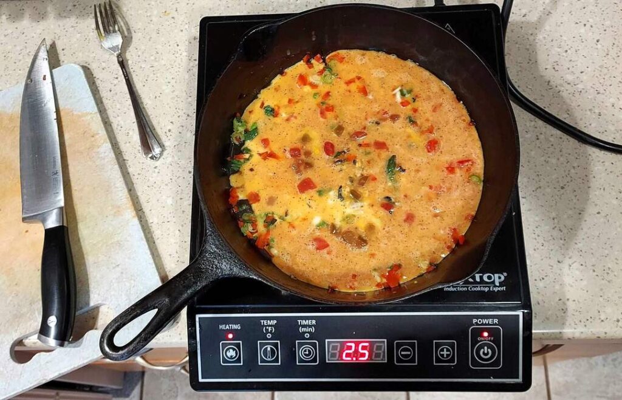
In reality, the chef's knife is 44 millimetres wide.
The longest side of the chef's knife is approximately 316 millimetres.
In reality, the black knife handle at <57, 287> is 33 millimetres wide.
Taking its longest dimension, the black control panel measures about 320 millimetres.
